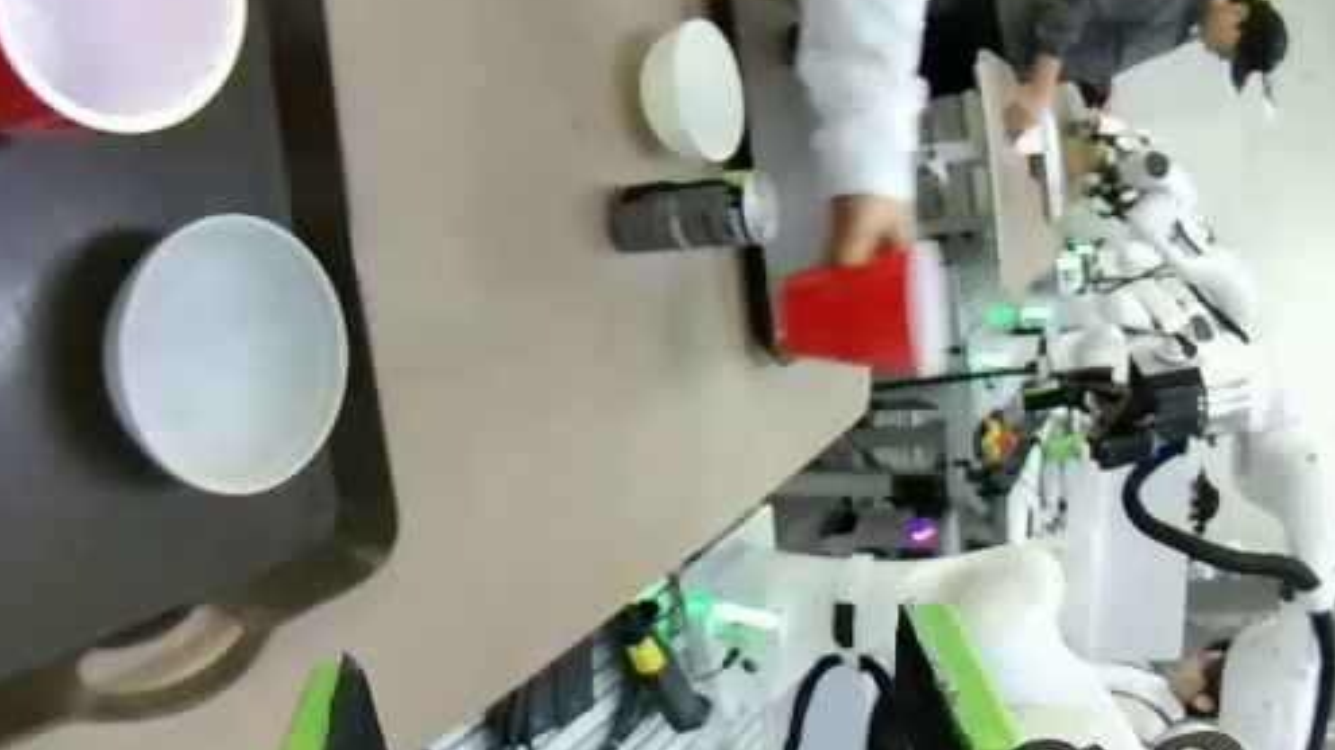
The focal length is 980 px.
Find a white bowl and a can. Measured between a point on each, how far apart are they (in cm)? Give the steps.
White bowl: at (691, 84), depth: about 73.6 cm
Can: at (734, 206), depth: about 65.5 cm
Difference in the image plane: about 10.1 cm
Depth difference = 73.6 - 65.5 = 8.1 cm
Straight-line distance = sqrt(difference in the image plane^2 + depth difference^2) = sqrt(10.1^2 + 8.1^2) = 12.9 cm
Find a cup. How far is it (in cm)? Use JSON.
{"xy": [98, 17], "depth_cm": 35.0}
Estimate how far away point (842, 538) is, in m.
2.79
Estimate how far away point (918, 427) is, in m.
2.56
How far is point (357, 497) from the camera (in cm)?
48.0
